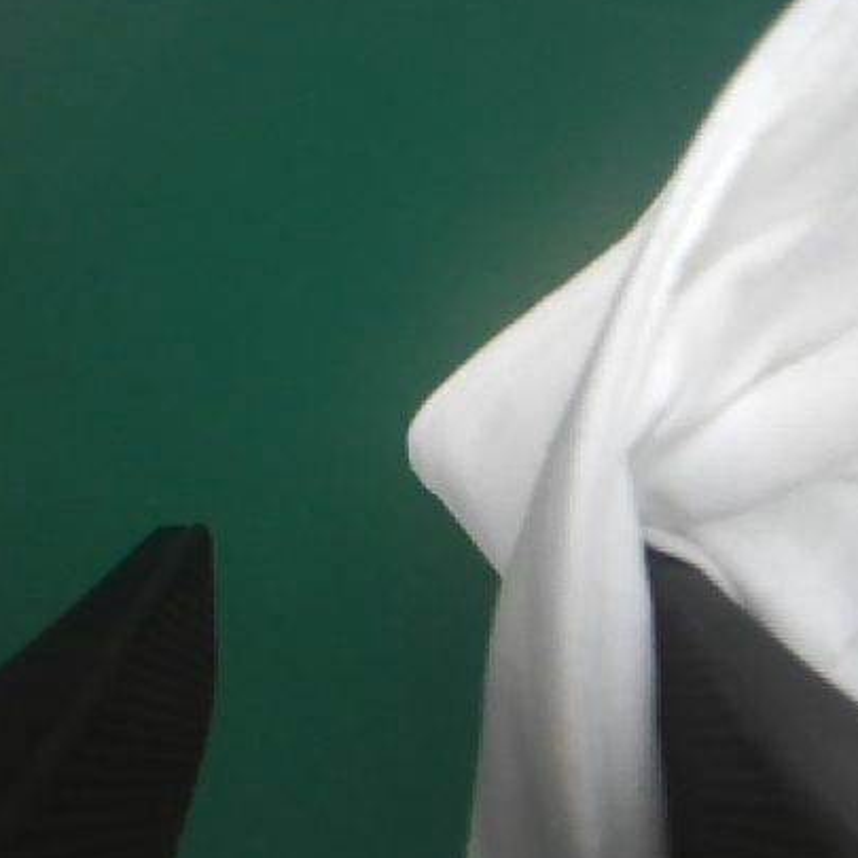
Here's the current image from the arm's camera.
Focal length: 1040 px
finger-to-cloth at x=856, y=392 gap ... 7.1 centimeters.
